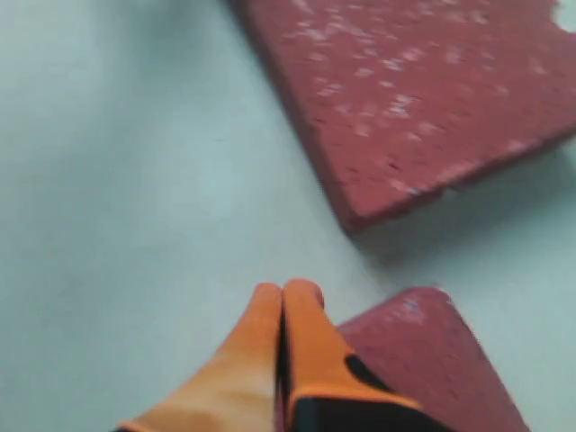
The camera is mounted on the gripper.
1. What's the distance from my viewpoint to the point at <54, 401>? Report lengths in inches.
Approximately 7.9 in.
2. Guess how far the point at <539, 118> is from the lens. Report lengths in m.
It's about 0.176 m away.
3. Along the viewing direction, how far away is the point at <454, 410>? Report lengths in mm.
Approximately 150 mm.
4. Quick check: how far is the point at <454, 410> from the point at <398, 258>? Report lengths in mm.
About 71 mm.
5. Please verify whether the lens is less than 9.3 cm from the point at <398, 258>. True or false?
false
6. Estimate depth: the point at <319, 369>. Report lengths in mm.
The camera is 77 mm from the point at <319, 369>.
